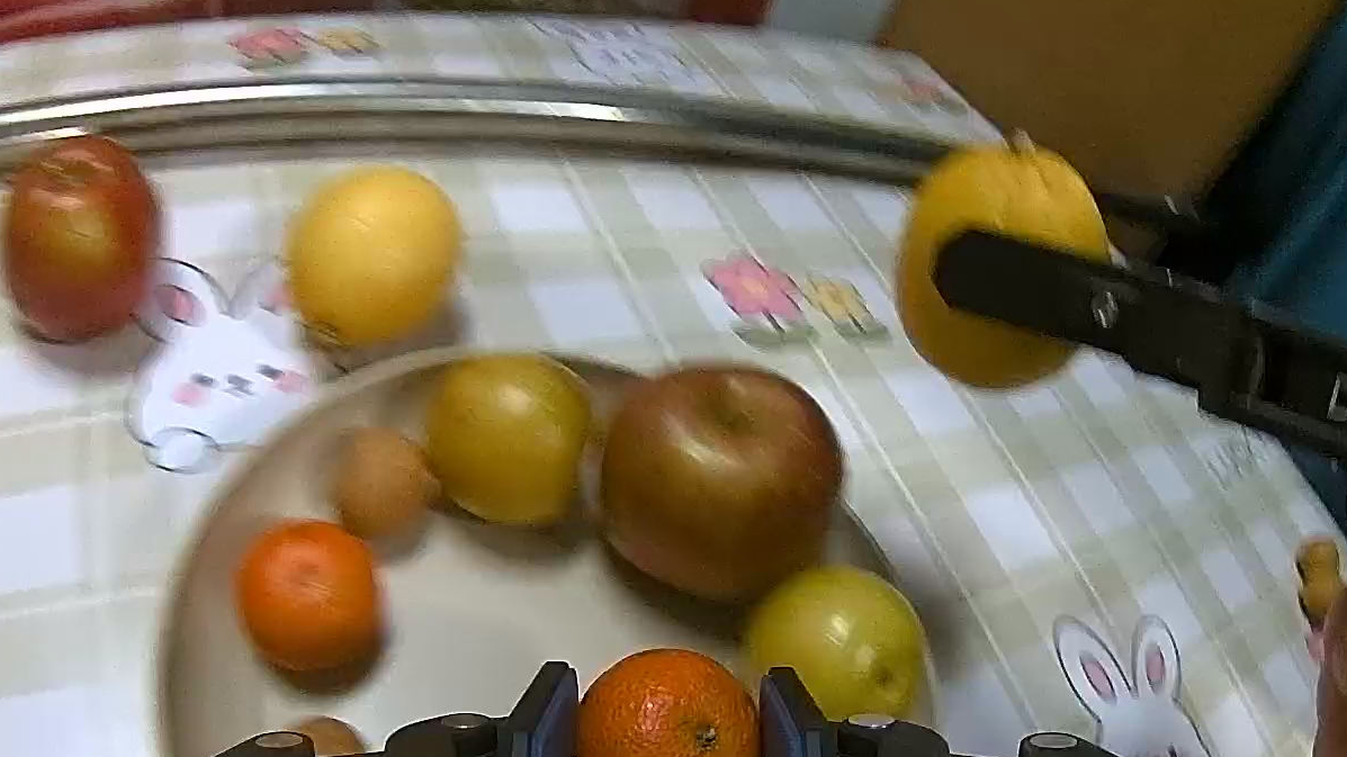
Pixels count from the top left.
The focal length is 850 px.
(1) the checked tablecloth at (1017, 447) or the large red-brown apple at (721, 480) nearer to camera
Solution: The large red-brown apple is closest.
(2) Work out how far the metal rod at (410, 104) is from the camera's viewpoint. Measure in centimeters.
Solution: Estimated at 31.4 cm.
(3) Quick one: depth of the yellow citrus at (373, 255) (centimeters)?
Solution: It's 22.5 cm away.
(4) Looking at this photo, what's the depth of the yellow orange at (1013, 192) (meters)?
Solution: About 0.162 m.
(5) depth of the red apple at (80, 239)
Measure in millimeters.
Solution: 191 mm from the camera.
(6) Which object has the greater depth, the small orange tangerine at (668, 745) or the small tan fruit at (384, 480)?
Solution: The small tan fruit.
